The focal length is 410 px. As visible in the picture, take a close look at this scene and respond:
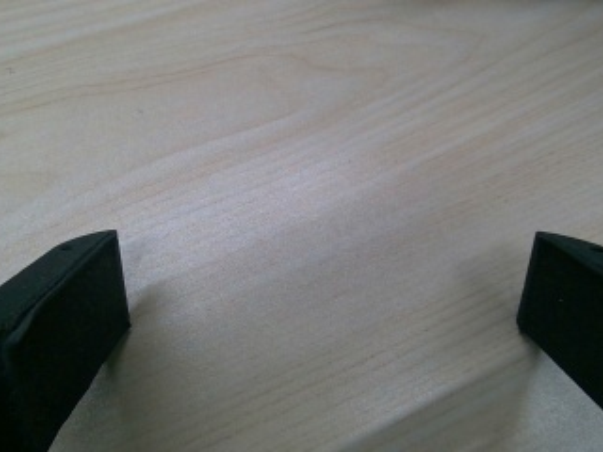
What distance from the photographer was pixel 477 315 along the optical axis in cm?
6.9

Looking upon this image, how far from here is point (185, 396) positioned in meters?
0.062

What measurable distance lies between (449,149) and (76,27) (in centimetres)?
9.4

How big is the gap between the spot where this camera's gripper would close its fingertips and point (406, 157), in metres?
0.040

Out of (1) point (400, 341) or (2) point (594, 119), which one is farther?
(2) point (594, 119)

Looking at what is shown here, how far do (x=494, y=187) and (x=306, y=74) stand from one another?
1.89 inches

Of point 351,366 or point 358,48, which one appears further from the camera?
point 358,48

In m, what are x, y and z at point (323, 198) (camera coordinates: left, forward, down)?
(-0.004, 0.079, -0.005)

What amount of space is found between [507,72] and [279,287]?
0.247 feet

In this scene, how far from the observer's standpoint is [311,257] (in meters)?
0.073

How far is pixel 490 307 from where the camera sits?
68 mm

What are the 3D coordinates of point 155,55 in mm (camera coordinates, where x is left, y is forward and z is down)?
(35, 96, -41)

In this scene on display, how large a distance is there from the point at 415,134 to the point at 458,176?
13 millimetres

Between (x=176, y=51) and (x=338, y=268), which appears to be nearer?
(x=338, y=268)

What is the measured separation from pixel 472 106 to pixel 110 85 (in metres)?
0.082

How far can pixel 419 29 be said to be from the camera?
10.4cm

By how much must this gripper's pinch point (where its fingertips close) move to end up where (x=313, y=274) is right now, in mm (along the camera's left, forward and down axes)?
(3, -42, 1)

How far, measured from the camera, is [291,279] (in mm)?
71

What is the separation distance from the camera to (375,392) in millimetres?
64

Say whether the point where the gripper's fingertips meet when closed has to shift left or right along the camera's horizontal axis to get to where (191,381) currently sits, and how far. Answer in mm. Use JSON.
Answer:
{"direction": "left", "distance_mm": 22}

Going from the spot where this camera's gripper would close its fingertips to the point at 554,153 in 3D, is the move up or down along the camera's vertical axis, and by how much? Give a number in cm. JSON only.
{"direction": "up", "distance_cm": 2.3}

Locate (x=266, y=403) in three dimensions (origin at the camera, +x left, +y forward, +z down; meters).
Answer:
(0.005, 0.062, 0.027)

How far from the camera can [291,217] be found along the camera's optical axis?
77 mm

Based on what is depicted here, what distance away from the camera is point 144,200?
7.8 centimetres

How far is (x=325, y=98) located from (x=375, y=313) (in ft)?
0.161
